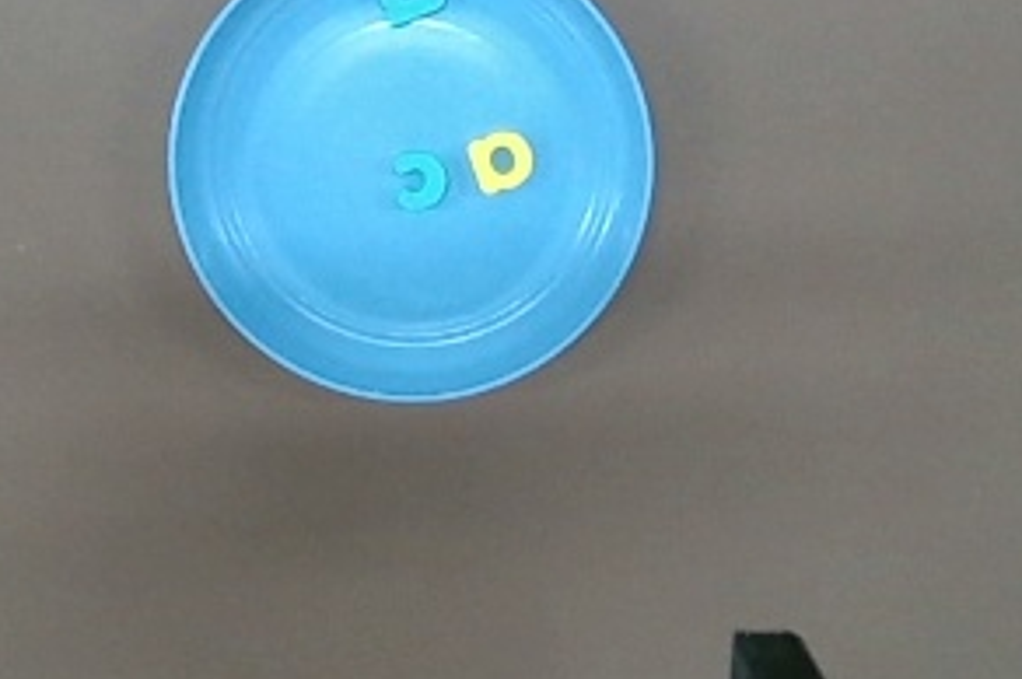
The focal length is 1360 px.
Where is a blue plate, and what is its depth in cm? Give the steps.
Position in the image: (414, 159)
Edges: (173, 162), (652, 162)
Apparent size = 652 - 173 = 479 px
Real size ≈ 19.6 cm
Distance = focal length * real size / apparent size = 1360 * 19.6 / 479 = 55.6 cm
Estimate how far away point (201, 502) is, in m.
0.597
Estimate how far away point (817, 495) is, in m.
0.595
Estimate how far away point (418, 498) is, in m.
0.596
